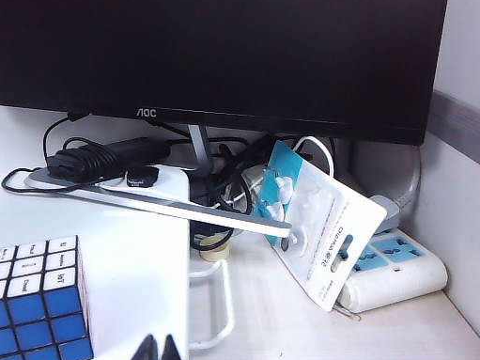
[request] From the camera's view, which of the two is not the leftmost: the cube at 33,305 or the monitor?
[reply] the monitor
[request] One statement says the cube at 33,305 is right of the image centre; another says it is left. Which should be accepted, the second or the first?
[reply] the second
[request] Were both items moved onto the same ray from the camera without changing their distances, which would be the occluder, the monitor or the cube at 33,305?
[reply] the cube
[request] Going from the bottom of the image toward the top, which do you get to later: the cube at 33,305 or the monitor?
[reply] the monitor
